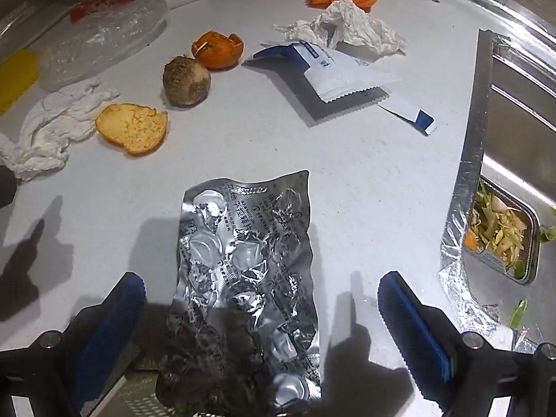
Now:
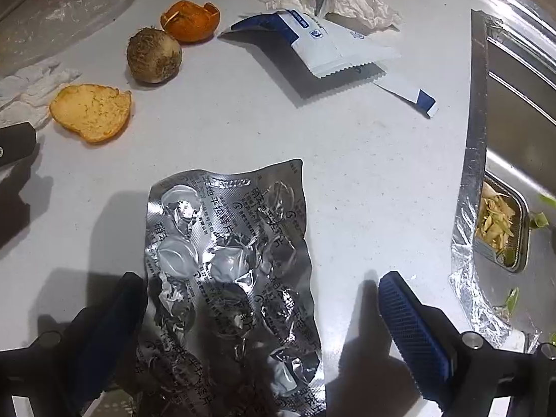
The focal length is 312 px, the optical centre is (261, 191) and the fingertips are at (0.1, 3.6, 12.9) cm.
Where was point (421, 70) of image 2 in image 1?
[423, 91]
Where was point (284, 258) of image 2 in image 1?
[291, 249]
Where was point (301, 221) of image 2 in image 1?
[306, 219]
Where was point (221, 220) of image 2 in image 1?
[242, 220]
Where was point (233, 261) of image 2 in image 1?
[250, 252]
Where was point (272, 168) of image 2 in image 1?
[284, 178]
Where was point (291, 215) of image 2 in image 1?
[298, 215]
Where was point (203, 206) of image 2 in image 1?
[227, 208]
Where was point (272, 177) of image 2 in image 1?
[284, 185]
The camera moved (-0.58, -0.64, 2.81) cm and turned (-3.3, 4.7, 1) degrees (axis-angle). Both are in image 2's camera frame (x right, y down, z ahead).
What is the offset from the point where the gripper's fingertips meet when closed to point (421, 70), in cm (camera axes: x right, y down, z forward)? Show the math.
In image 1: (423, 91)
Lens distortion: significant, but it mostly cancels in the depth
Corrected for the turn = (423, 91) rotated by (3.3, -4.7, -1) degrees = (393, 72)
Shift in x = 393 - 421 = -28 px
Pixels from centre = 393 - 261 = 132 px
Depth = (focal length * move right - pixels from centre * move ahead) / shift = (312 * (-0.58) - 132 * 2.81) / (-28) = (-180.96 - 370.92) / (-28) = -551.88 / (-28) = 19.7 cm
Right of the camera: about 11.9 cm
Down from the camera: about -9.0 cm
From the fingertips = (right, down, depth) - fingertips = (11.9, -9.0, 19.7) - (0.1, 3.6, 12.9) = (11.8, -12.6, 6.8) cm
Between the fingers? no
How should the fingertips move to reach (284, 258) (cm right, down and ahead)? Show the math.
In image 1: (291, 249)
Lens distortion: small
Corrected for the turn = (291, 249) rotated by (3.3, -4.7, -1) degrees = (266, 230)
Shift in y = 230 - 258 = -28 px
Pixels from centre = 230 - 191 = 39 px
Depth = (focal length * move down - pixels from centre * move ahead) / shift = (312 * (-0.64) - 39 * 2.81) / (-28) = (-199.68 - 109.59) / (-28) = -309.27 / (-28) = 11.0 cm
Right of the camera = (x - centre x) * depth / focal length = (284 - 261) * 11.0 / 312 = 0.8 cm
Down from the camera = (y - centre y) * depth / focal length = (258 - 191) * 11.0 / 312 = 2.4 cm
From the fingertips = (right, down, depth) - fingertips = (0.8, 2.4, 11.0) - (0.1, 3.6, 12.9) = (0.7, -1.2, -1.9) cm
Between the fingers? maybe
